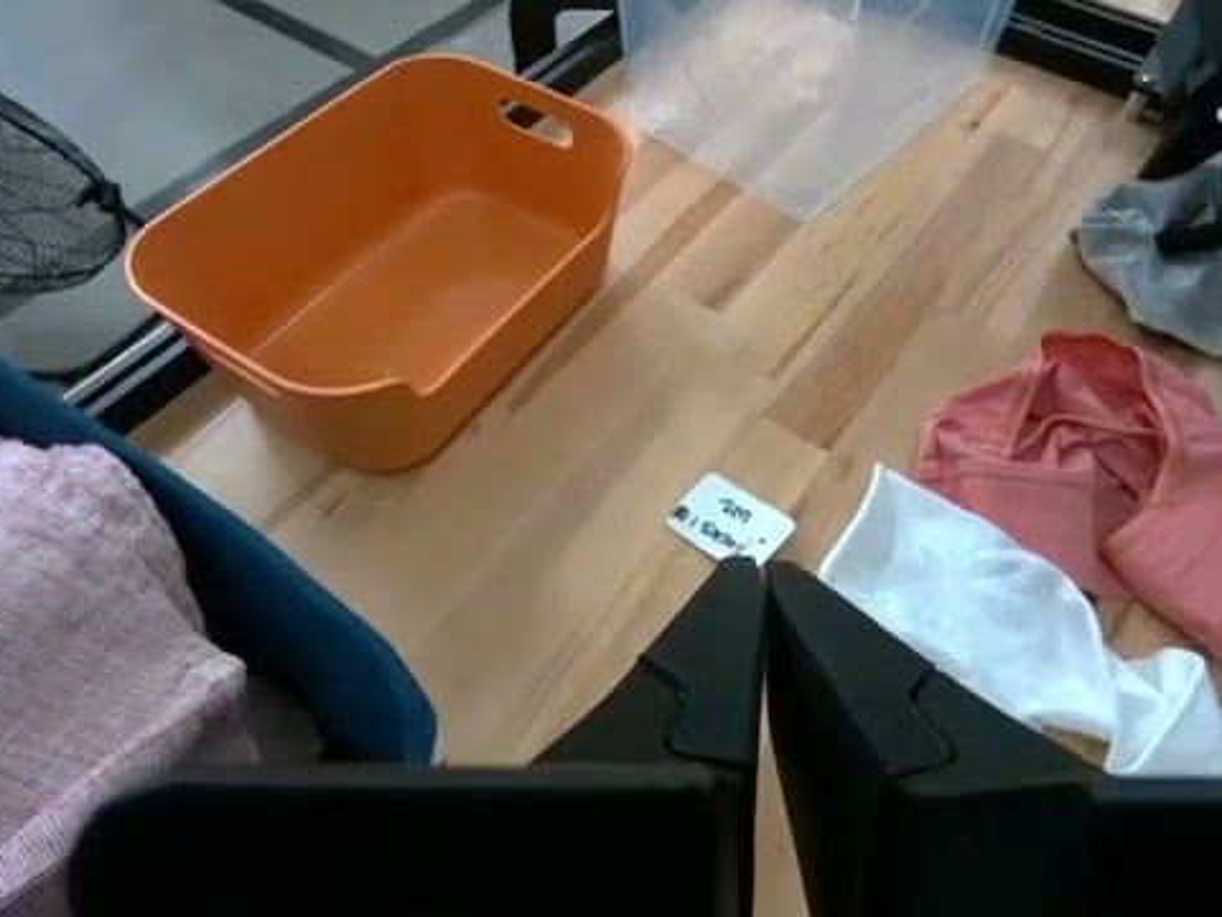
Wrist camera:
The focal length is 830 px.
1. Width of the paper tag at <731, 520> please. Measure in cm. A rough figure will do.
5 cm
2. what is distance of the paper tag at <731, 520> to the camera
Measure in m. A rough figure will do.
0.37 m
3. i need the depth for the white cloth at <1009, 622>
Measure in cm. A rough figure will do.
33 cm
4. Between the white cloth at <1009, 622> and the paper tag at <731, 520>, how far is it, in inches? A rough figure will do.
5 in
